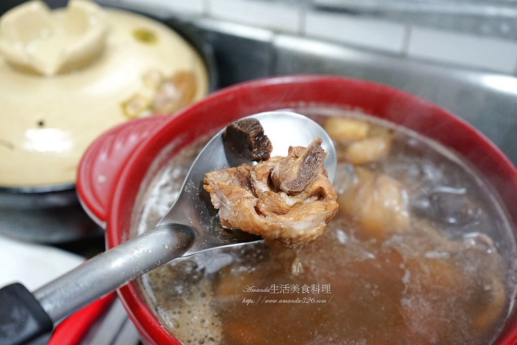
Estimate how far from the lens the chicken meat piece @ [278, 196] is.
A. 275 millimeters
B. 506 millimeters
A
What's the range from the camera to the spot at pixel [399, 253]?
A. 300 millimeters
B. 180 millimeters
A
i need the depth for the spot at pixel [397, 164]
A. 348 millimeters
B. 243 millimeters
A
Find how much deeper the spot at pixel [28, 78] is than the spot at pixel [198, 118] in this image.
A. 65 millimeters
B. 105 millimeters
A
